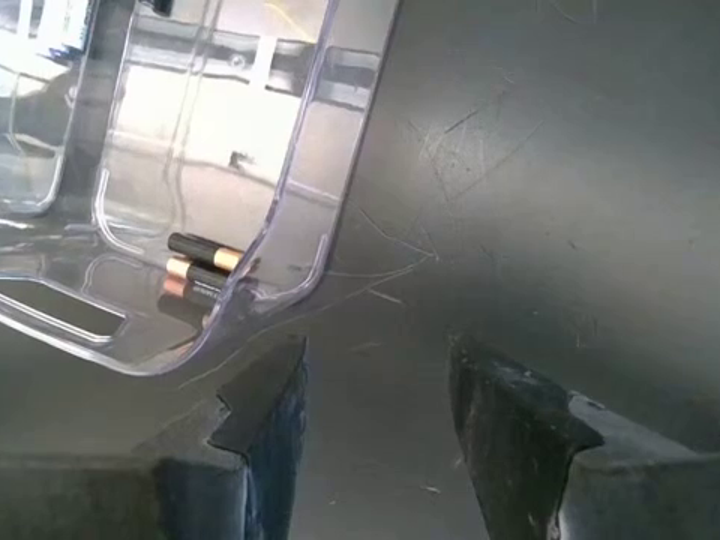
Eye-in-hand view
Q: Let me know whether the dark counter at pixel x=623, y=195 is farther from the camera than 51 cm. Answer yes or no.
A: no
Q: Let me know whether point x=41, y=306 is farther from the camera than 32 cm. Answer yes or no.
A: no
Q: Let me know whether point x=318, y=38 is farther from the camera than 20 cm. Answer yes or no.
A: yes
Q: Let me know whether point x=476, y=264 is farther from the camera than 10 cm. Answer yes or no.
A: yes
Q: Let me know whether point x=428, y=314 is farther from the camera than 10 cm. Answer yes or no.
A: yes
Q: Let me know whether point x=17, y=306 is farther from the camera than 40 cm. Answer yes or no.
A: no
